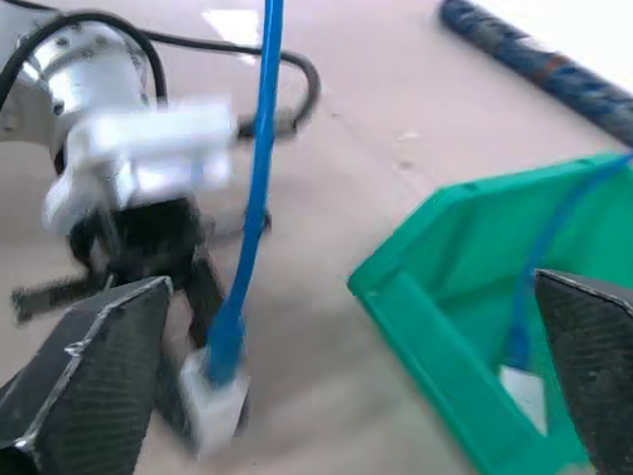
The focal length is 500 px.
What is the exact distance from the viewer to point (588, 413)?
8.2cm

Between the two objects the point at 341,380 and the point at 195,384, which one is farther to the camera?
the point at 341,380

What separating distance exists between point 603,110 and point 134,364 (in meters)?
0.555

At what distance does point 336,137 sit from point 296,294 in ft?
0.567

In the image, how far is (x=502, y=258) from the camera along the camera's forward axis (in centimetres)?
27.5

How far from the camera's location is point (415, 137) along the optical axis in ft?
1.393

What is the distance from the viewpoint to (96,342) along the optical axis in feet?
0.225

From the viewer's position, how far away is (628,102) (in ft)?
1.651

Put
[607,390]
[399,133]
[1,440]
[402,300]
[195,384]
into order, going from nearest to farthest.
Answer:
[1,440] < [607,390] < [195,384] < [402,300] < [399,133]

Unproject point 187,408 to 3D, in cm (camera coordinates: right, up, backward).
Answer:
(-4.6, -6.1, -17.6)

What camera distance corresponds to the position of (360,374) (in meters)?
0.244

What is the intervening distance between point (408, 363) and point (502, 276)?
0.300ft

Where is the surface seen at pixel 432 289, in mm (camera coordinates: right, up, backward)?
(61, -28, -265)

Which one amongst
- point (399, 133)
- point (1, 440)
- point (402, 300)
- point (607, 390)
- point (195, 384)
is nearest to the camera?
point (1, 440)

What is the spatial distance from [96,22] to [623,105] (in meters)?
0.496

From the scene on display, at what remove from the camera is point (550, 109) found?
530 mm

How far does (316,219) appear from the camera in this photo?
0.321m

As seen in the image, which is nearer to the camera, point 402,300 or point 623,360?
point 623,360

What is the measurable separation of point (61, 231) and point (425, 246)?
161 mm

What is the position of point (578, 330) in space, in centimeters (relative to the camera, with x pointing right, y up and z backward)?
(4.5, -1.6, -8.5)

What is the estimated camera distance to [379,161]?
387 mm

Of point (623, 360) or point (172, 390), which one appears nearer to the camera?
point (623, 360)

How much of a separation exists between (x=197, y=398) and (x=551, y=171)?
207 millimetres
